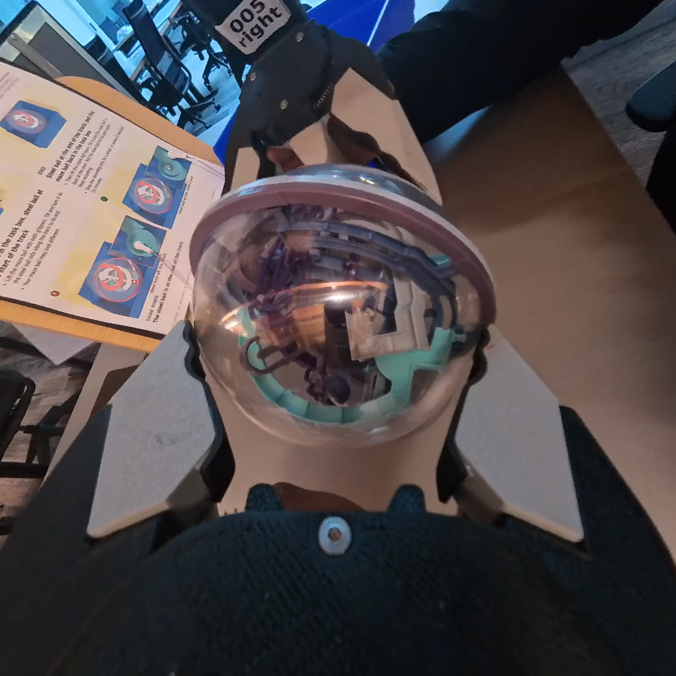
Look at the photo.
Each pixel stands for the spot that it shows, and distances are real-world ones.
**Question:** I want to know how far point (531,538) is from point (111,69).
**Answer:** 3205 millimetres.

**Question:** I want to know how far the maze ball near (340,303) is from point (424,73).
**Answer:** 276 millimetres.

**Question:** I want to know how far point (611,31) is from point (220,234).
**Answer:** 419 millimetres.

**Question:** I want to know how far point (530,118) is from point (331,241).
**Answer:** 332 millimetres.

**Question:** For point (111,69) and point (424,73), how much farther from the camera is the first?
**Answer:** 1754 millimetres.

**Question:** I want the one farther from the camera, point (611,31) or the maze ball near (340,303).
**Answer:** Point (611,31).

